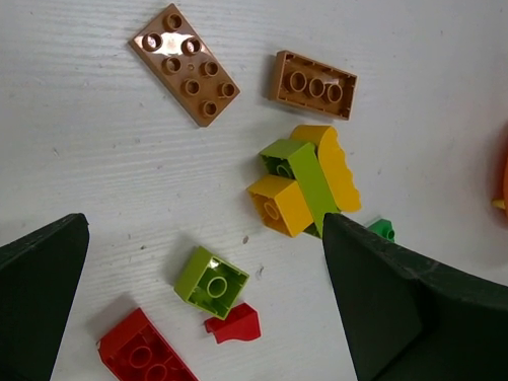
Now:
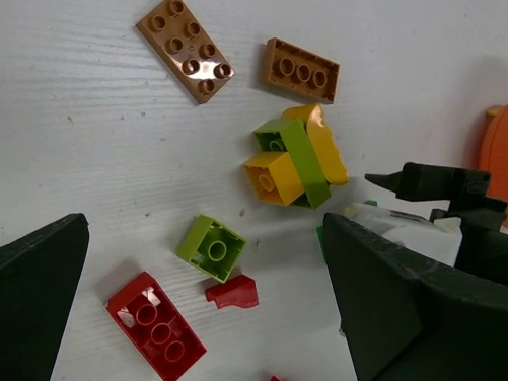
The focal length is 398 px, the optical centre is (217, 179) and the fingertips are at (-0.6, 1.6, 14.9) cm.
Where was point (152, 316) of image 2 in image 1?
[146, 358]
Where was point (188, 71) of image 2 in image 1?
[187, 92]
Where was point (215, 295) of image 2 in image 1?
[215, 329]
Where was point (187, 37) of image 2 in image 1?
[185, 56]
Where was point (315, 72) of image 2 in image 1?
[330, 86]
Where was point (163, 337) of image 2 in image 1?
[158, 378]
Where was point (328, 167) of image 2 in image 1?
[339, 194]
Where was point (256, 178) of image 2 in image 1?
[260, 205]
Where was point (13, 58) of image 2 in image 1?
out of view
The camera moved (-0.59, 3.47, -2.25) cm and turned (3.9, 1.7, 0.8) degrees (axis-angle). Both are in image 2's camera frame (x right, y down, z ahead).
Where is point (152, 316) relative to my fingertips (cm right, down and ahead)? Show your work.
Match in image 1: (146, 358)
Lens distortion: small
Corrected for the turn = (146, 358) rotated by (-3.9, -1.7, -0.8) degrees = (134, 394)
Shift in y = 394 - 316 = 78 px
Pixels from centre = 394 - 179 = 215 px
Depth = (focal length × move down - pixels from centre × move ahead) / shift = (398 × 3.47 - 215 × (-2.25)) / 78 = (1381.06 - (-483.75)) / 78 = 1864.81 / 78 = 23.9 cm
Right of the camera = (x - centre x) × depth / focal length = (152 - 217) × 23.9 / 398 = -3.9 cm
Down from the camera = (y - centre y) × depth / focal length = (316 - 179) × 23.9 / 398 = 8.2 cm
From the fingertips = (right, down, depth) - fingertips = (-3.9, 8.2, 23.9) - (-0.6, 1.6, 14.9) = (-3.3, 6.6, 9.0) cm
Between the fingers? no
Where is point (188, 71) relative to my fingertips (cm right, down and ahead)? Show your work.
Match in image 1: (187, 92)
Lens distortion: small
Corrected for the turn = (187, 92) rotated by (-3.9, -1.7, -0.8) degrees = (175, 120)
Shift in y = 120 - 71 = 49 px
Pixels from centre = 120 - 179 = -59 px
Depth = (focal length × move down - pixels from centre × move ahead) / shift = (398 × 3.47 - (-59) × (-2.25)) / 49 = (1381.06 - 132.75) / 49 = 1248.31 / 49 = 25.5 cm
Right of the camera = (x - centre x) × depth / focal length = (188 - 217) × 25.5 / 398 = -1.9 cm
Down from the camera = (y - centre y) × depth / focal length = (71 - 179) × 25.5 / 398 = -6.9 cm
From the fingertips = (right, down, depth) - fingertips = (-1.9, -6.9, 25.5) - (-0.6, 1.6, 14.9) = (-1.3, -8.5, 10.6) cm
Between the fingers? no
